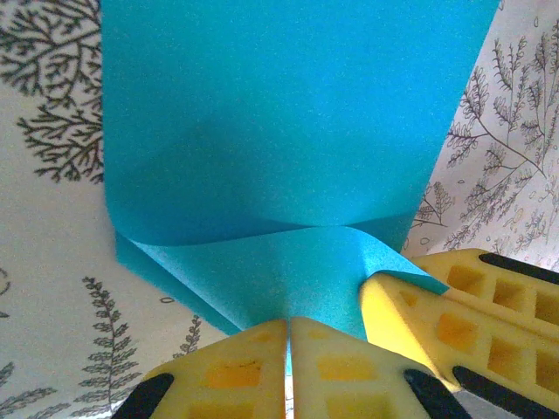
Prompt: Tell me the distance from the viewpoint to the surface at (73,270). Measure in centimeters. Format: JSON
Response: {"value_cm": 6.4}

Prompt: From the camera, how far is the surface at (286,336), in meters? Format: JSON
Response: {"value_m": 0.081}

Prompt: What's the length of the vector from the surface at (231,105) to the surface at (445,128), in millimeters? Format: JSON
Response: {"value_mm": 79}

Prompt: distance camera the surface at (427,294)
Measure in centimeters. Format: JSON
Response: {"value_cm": 10.4}

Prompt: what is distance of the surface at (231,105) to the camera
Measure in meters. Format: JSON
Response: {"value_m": 0.069}

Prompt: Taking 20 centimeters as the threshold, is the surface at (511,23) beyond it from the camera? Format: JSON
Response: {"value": false}

